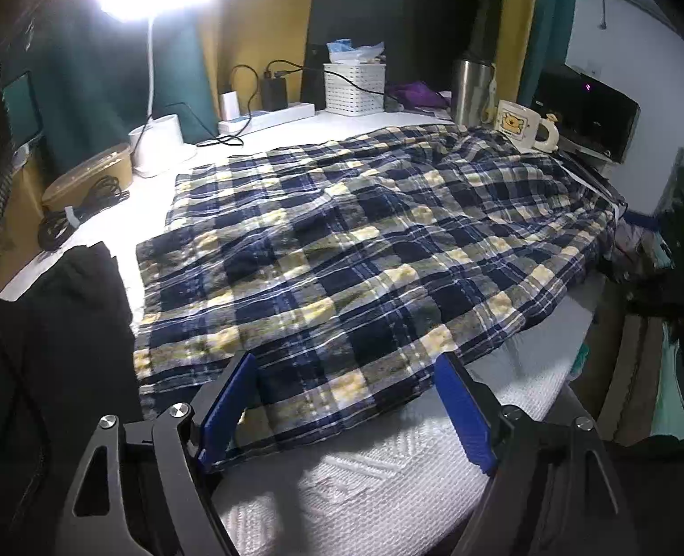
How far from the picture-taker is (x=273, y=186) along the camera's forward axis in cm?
25.5

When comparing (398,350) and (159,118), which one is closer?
(398,350)

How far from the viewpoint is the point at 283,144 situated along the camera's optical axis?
0.37 m

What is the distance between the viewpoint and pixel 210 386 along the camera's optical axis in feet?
0.27

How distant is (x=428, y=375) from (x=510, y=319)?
6.0 centimetres

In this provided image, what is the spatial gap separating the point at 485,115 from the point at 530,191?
1.040 feet

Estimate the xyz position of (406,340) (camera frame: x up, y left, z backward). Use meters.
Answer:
(-0.030, -0.030, -0.126)

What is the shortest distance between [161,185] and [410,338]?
0.35 m

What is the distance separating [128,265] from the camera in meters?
0.18

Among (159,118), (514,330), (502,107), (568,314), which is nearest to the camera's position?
(514,330)

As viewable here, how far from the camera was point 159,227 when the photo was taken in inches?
8.79

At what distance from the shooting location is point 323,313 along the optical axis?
0.440ft

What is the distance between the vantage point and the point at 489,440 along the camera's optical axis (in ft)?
0.19

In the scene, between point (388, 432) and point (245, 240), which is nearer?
point (388, 432)

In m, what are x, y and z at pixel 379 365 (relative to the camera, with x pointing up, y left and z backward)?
(-0.039, -0.017, -0.119)

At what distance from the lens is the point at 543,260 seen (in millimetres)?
156

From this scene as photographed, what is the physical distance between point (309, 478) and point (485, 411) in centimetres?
8.0
